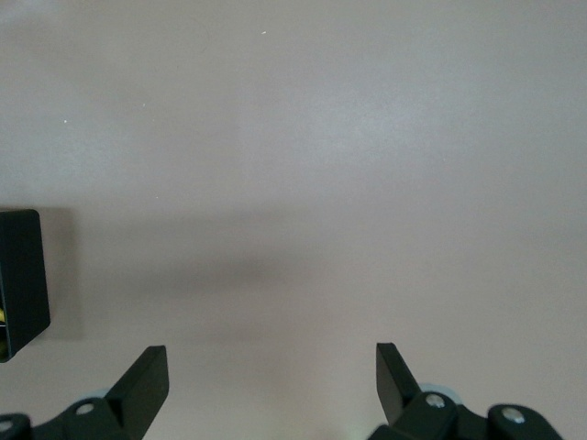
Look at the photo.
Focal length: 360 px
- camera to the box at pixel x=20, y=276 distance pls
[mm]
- Approx. 569 millimetres
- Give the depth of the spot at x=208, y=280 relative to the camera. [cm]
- Approx. 63.6 centimetres
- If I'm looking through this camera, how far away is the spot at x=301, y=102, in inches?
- Approx. 22.7 inches
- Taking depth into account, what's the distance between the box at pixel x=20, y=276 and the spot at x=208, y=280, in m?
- Approx. 0.297 metres
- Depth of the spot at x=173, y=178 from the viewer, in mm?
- Approx. 606 millimetres
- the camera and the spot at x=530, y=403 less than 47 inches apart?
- Yes
